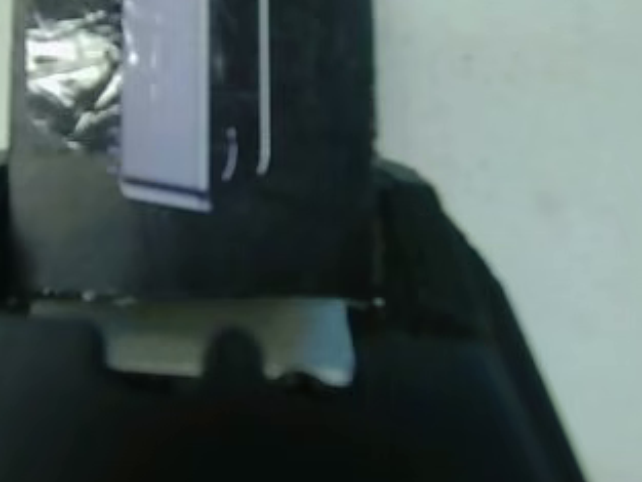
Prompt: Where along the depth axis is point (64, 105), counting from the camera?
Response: I'd say 8.4 centimetres.

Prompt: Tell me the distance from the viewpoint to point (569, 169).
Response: The camera is 15.0 centimetres from point (569, 169).

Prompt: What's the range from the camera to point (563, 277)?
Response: It's roughly 14.2 centimetres from the lens.

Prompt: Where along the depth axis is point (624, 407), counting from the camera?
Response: Around 14.0 centimetres.

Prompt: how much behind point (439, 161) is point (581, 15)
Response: I'd say 2.5 centimetres.

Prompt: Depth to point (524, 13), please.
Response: Roughly 15.7 centimetres.

